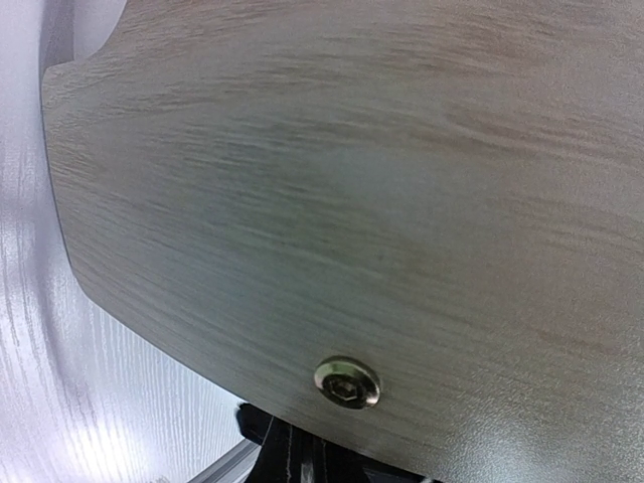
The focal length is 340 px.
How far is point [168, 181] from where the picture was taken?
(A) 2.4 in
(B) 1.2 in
A
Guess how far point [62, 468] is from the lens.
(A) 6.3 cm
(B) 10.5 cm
B
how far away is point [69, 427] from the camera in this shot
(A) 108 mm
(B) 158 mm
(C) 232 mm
A
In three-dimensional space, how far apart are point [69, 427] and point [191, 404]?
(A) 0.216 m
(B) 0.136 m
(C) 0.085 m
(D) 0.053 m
C
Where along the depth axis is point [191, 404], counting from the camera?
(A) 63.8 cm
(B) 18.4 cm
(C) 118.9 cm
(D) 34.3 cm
B
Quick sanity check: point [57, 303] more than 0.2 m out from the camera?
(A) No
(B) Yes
A
